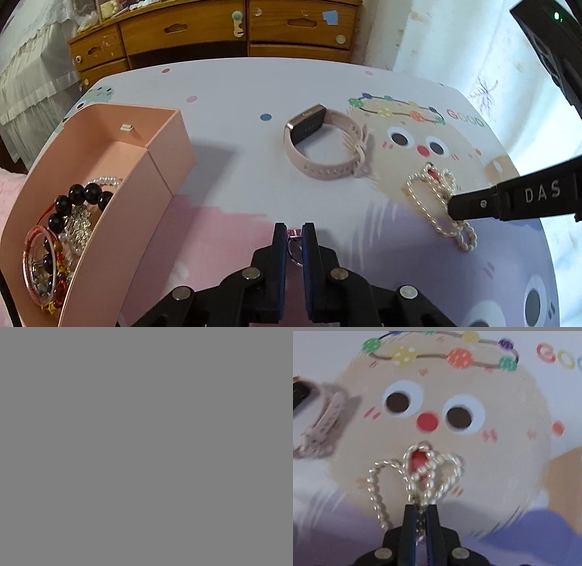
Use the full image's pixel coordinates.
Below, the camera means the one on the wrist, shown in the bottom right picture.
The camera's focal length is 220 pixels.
From the viewpoint of this photo, point x=421, y=388 is 16.0 centimeters away.
The distance from the camera to the pearls at pixel x=419, y=472 comes out to 14.5 centimeters.
Point x=325, y=490 sits 14.3 centimeters from the camera.
The distance from the pearls at pixel x=419, y=472 to point x=463, y=473 is 3.0 centimeters.
The camera sees point x=463, y=473 at a depth of 14.5 centimeters.
